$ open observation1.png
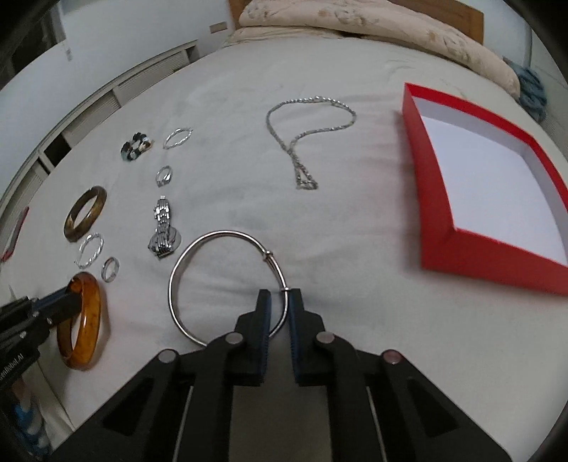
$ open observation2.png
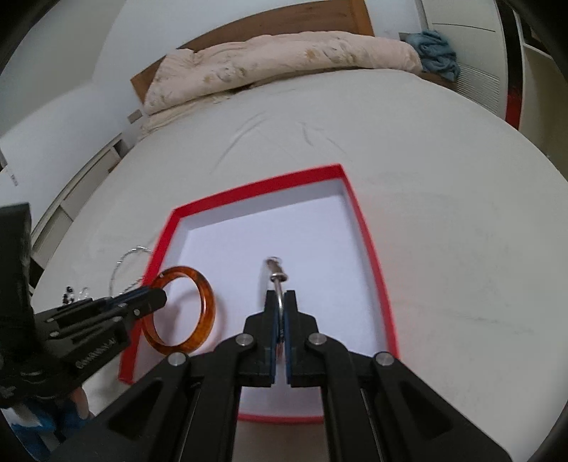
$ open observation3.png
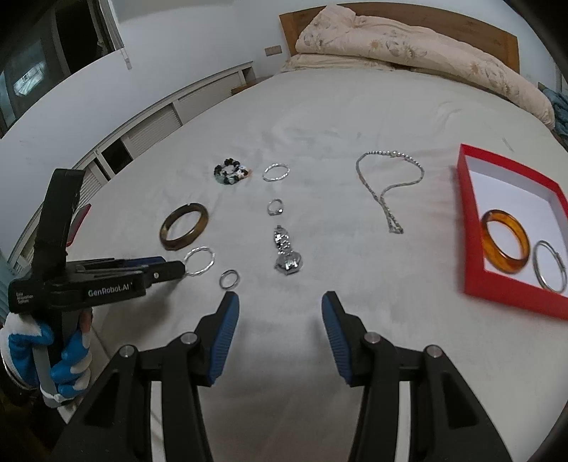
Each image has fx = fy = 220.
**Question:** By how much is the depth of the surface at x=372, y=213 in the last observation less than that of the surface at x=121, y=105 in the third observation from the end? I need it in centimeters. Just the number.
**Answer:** 76.5

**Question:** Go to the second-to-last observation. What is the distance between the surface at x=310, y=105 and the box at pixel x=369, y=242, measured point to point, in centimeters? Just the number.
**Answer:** 48.8

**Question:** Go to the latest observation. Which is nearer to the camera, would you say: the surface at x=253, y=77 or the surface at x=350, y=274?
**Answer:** surface at x=350, y=274

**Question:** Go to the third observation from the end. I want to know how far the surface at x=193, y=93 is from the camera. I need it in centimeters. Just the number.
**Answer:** 32.2

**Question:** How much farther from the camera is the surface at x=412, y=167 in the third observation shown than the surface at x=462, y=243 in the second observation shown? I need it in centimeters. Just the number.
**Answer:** 9.3

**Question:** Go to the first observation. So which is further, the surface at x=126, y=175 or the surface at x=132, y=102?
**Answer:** surface at x=132, y=102

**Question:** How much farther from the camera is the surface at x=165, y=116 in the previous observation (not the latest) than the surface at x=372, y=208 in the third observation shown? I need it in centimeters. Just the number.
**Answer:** 85.7

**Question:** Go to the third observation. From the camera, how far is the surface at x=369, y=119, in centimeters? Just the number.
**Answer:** 35.6

